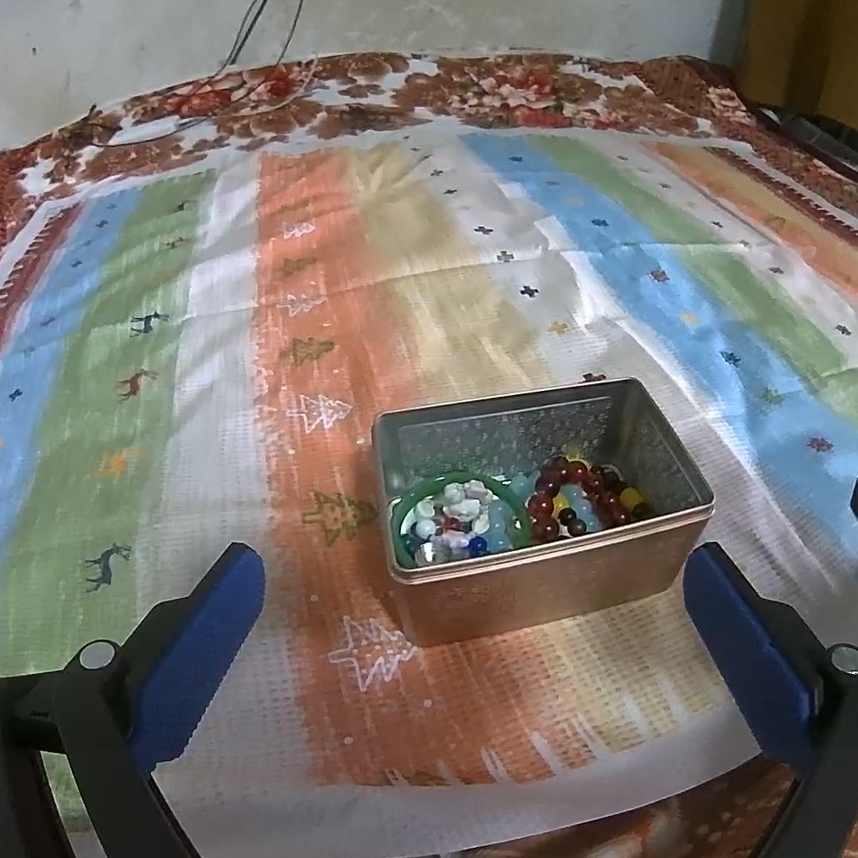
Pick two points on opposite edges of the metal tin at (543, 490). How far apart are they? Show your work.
Real span ≈ 11.3 cm
Edge pixels: (528, 392), (563, 617)
Span in the image = sqrt((563 - 528)^2 + (617 - 392)^2) = 228 px
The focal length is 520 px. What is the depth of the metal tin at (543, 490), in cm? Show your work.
Depth = focal length * real span / span in the image = 520 * 11.3 / 228 = 25.8 cm
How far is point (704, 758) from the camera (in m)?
0.168
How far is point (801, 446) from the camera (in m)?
0.329
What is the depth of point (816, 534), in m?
0.267
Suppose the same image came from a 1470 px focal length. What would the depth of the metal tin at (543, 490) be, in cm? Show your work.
Depth = focal length * real span / span in the image = 1470 * 11.3 / 228 = 72.9 cm
